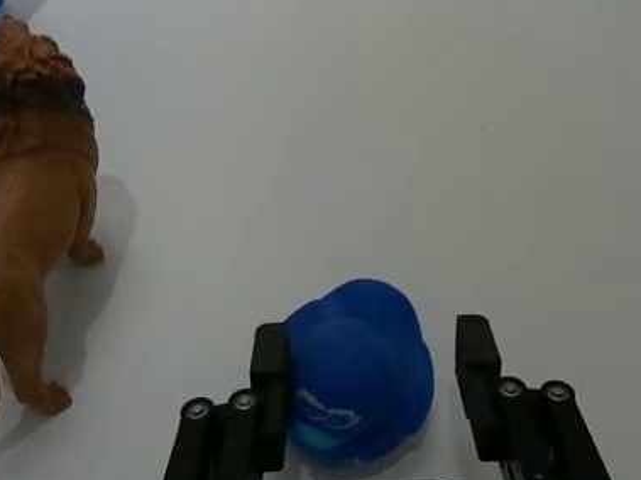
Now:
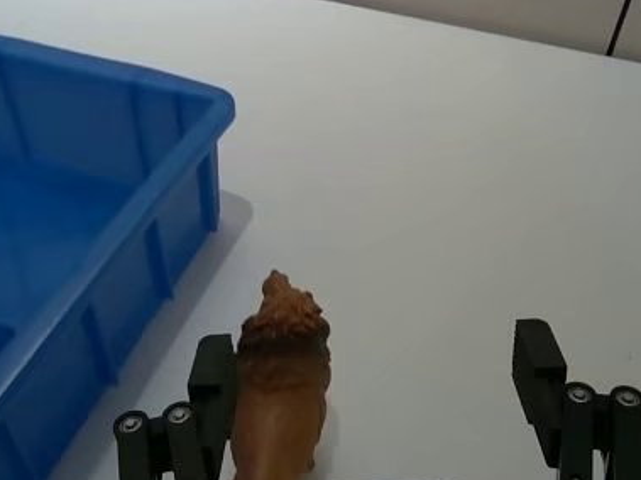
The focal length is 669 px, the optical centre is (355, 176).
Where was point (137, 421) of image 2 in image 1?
on the gripper
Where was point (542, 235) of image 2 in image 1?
[397, 11]
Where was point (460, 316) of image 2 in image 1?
[296, 97]
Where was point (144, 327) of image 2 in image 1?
out of view
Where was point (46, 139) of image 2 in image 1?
out of view
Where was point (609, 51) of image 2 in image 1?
out of view
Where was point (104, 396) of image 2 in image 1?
out of view
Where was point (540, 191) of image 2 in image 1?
out of view
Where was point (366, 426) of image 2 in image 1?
[173, 217]
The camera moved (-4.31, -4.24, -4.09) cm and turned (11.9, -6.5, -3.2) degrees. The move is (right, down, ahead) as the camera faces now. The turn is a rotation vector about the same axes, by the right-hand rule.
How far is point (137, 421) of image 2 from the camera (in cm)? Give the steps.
Match in image 1: it moves with the camera, so can't triangulate
Estimated depth ≈ 14.7 cm
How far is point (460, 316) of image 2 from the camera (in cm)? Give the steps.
Match in image 1: (296, 97)
Lens distortion: small
Without the rotation = (296, 97) rotated by (-11.9, 6.5, 3.2) degrees = (373, 236)
Parallax in x = 373 - 460 = -87 px
Pixels from centre = 373 - 355 = 18 px
Depth = (focal length · move right - pixels from centre · move ahead) / parallax = (669 · (-4.31) - 18 · (-4.09)) / (-87) = (-2883.39 - (-73.62)) / (-87) = -2809.77 / (-87) = 32.3 cm
